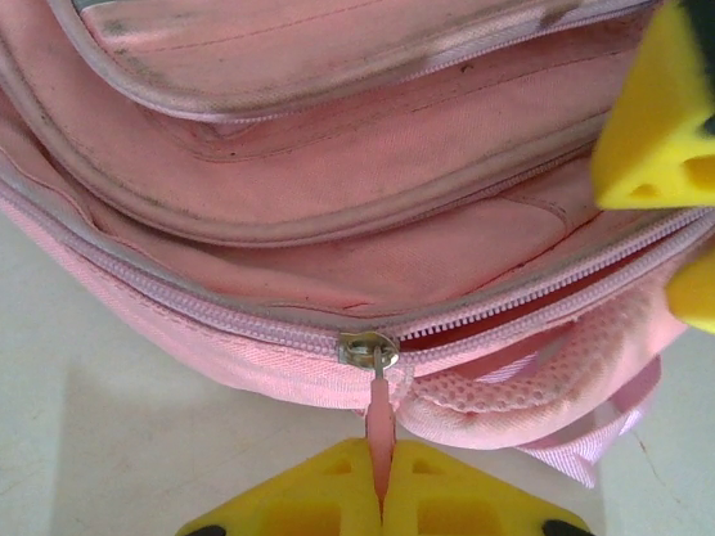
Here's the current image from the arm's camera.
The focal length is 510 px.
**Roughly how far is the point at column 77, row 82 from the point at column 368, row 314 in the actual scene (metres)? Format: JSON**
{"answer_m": 0.103}

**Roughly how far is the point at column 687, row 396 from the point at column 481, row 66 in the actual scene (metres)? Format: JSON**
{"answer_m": 0.155}

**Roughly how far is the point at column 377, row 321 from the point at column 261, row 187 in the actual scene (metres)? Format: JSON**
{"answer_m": 0.055}

